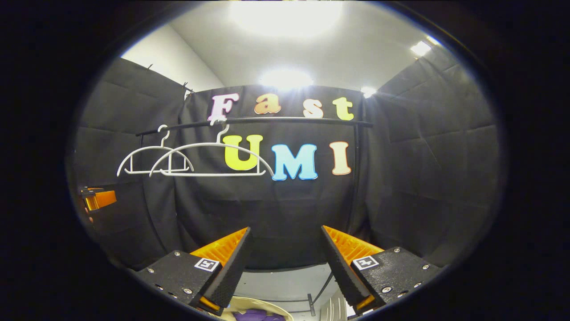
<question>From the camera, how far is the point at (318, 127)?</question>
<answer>113.7 cm</answer>
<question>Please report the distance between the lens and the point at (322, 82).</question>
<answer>265.1 cm</answer>
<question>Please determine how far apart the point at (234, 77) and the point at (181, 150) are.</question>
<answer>241.7 cm</answer>
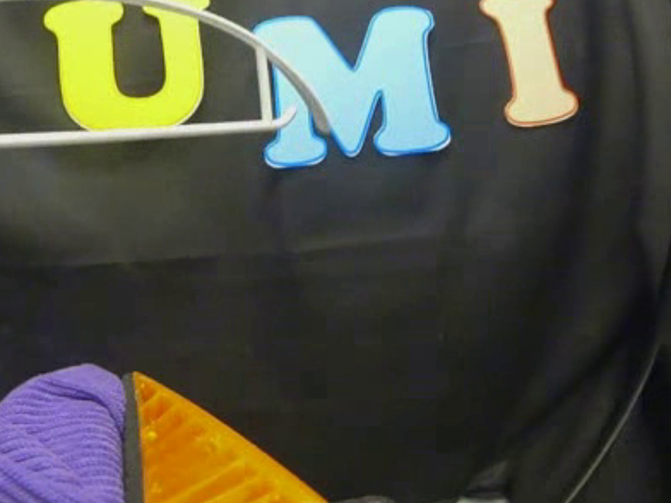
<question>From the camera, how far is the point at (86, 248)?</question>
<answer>95.4 cm</answer>
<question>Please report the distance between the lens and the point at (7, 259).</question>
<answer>92.6 cm</answer>
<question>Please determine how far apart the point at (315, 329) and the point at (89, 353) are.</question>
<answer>44.0 cm</answer>
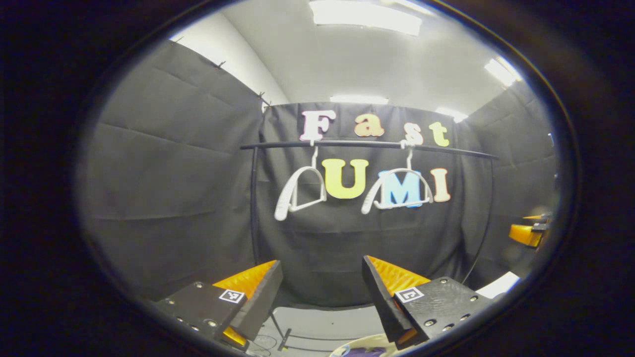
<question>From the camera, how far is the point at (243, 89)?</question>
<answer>95.6 cm</answer>
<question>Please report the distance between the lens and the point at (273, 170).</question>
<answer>114.1 cm</answer>
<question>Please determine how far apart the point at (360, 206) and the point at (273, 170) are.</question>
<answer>69.6 cm</answer>
